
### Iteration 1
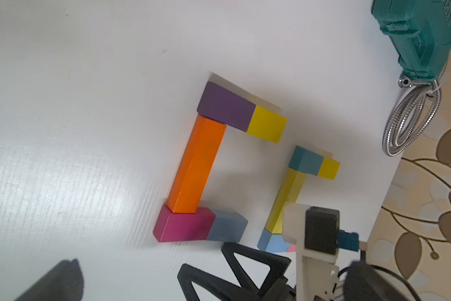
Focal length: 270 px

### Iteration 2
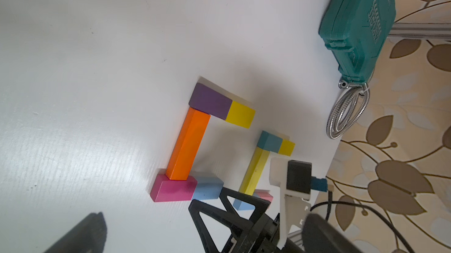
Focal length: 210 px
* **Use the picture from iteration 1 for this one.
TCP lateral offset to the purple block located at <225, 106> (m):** right 0.011
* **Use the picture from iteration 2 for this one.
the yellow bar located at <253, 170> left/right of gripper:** right
